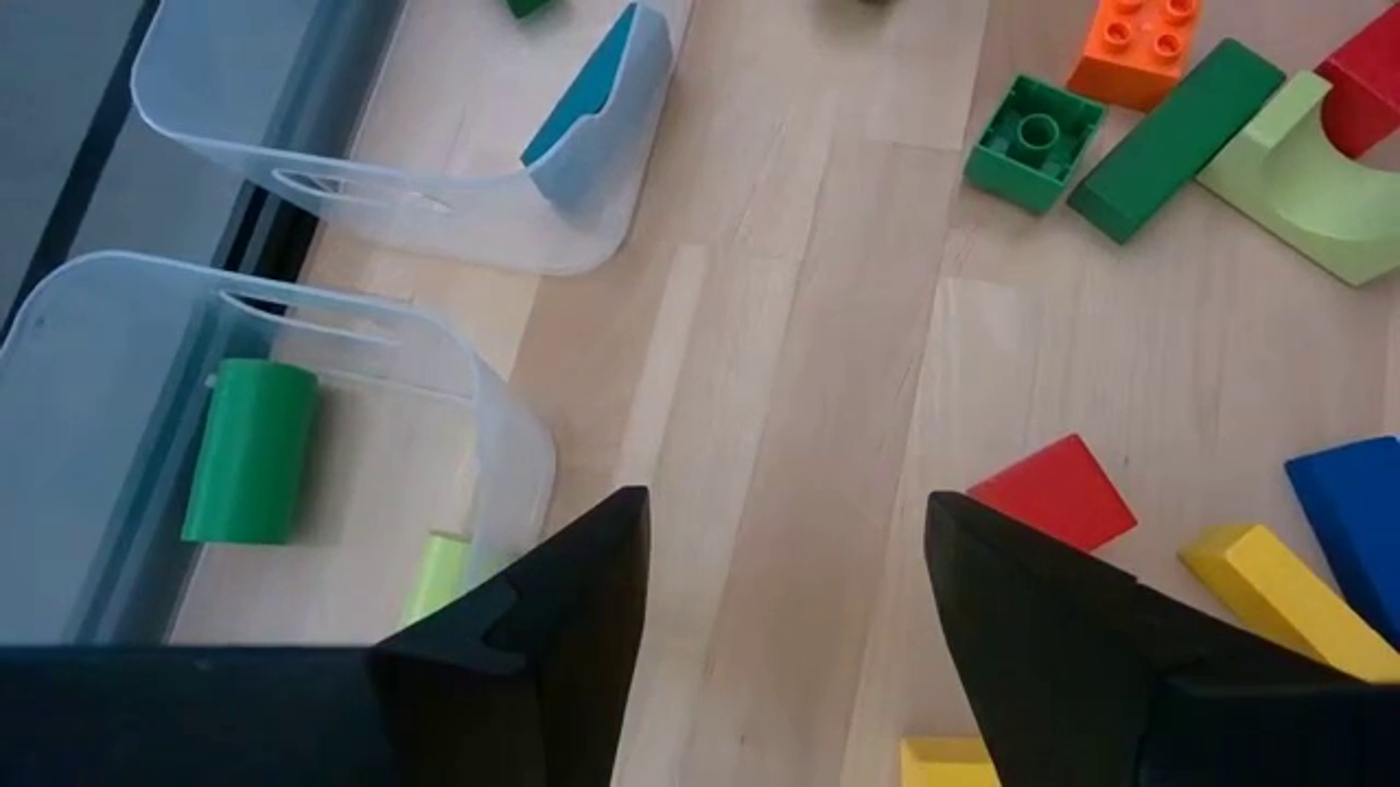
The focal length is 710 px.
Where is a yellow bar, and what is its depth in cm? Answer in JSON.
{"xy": [1241, 560], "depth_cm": 19.5}
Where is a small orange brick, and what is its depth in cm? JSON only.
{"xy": [1129, 68], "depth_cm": 23.5}
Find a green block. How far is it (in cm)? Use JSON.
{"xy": [1177, 138], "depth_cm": 23.2}
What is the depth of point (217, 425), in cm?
23.5
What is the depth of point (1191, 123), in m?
0.23
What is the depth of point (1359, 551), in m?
0.20
